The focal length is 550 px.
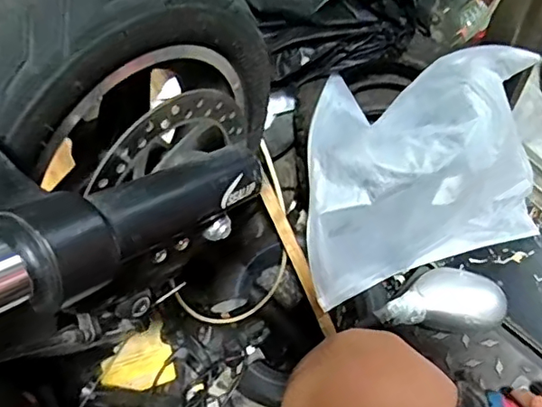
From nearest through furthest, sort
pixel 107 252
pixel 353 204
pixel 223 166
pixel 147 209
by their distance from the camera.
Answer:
pixel 107 252
pixel 147 209
pixel 223 166
pixel 353 204

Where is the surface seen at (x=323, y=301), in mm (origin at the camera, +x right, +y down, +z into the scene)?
(71, 131, 713)

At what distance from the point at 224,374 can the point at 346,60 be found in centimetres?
47.7

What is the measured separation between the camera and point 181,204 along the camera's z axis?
11.11 inches

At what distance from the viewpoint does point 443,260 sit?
0.803 metres

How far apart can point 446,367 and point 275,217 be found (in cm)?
32.0

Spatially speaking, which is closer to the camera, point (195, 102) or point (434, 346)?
point (195, 102)

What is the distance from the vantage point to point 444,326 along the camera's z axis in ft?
2.352

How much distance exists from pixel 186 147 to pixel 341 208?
37.9cm

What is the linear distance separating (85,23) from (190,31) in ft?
0.196

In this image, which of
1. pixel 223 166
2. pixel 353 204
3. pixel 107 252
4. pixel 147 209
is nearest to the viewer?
pixel 107 252

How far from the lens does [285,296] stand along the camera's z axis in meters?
0.784

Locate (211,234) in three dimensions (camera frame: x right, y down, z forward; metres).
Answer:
(-0.034, 0.019, 0.335)

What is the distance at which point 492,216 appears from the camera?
781mm

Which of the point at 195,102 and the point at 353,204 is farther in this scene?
the point at 353,204

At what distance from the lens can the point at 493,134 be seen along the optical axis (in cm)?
69.3

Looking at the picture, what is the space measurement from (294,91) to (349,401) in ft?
1.798

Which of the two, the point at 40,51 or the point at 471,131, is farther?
the point at 471,131

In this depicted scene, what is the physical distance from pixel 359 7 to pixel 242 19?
40.6cm

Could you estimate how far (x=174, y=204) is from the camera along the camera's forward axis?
0.914 ft

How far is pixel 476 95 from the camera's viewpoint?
69.1 cm

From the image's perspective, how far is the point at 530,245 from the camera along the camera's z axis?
2.599 ft

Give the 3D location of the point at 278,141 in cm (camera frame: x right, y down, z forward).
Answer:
(1.5, -8.6, 80.2)
